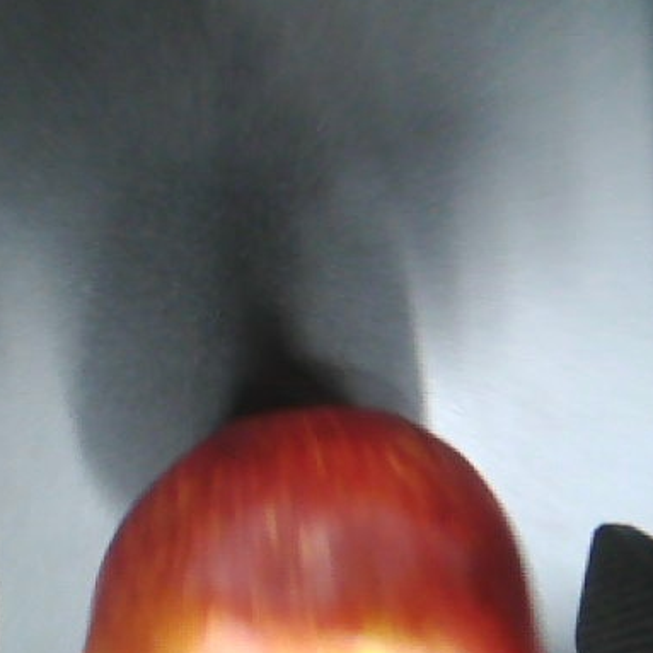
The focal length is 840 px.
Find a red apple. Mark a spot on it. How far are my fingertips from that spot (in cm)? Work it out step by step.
Where the fingertips would meet: at (303, 590), depth ≈ 12.0 cm
Red apple: at (314, 641), depth ≈ 10.1 cm
Forward = object depth − fingertip depth = 10.1 − 12.0 = -1.9 cm
Right of the fingertips ≈ 0.1 cm
Down from the fingertips ≈ 0.1 cm
Total distance = √(forward² + right² + down²) = √((-1.9)² + 0.1² + 0.1²) = 1.9 cm
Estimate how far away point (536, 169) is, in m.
0.159
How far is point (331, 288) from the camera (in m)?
0.168
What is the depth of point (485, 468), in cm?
17.7
